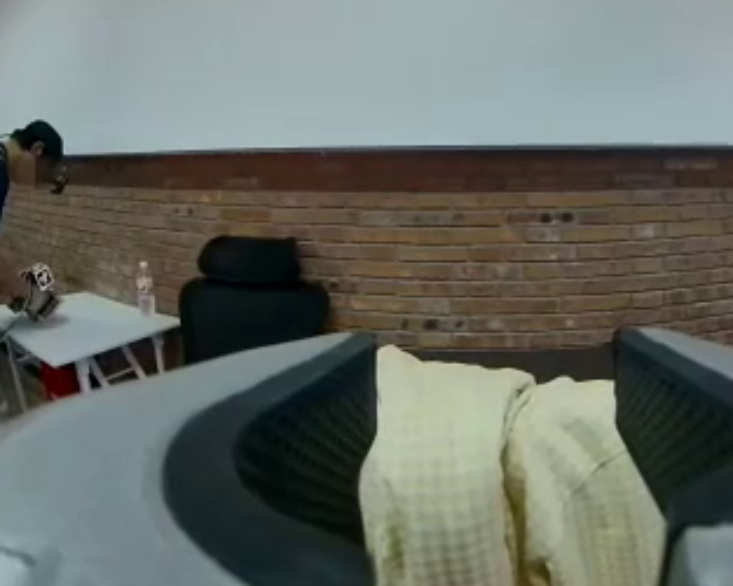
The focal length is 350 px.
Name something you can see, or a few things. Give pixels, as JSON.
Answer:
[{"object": "garment", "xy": [504, 535]}]

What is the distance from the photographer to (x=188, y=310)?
132.3cm

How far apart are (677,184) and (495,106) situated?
2.316ft

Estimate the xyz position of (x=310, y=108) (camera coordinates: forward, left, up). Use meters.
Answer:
(1.119, 0.220, 0.588)

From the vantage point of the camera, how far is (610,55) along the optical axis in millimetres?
722

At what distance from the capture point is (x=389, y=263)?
4.117 ft

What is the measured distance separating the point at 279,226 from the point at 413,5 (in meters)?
0.922

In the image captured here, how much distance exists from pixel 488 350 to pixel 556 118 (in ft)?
2.653

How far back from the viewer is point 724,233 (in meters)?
0.811

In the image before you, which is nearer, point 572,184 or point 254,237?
point 572,184

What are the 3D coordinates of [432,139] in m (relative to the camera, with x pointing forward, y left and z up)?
(1.000, -0.180, 0.458)

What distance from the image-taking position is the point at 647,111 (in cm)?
73.0

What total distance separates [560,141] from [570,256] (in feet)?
1.283

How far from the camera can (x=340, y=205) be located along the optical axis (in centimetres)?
127.1

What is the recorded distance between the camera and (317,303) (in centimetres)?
130.0

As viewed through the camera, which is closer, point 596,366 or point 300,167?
point 596,366

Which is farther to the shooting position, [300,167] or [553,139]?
[300,167]

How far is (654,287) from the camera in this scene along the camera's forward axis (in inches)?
37.48
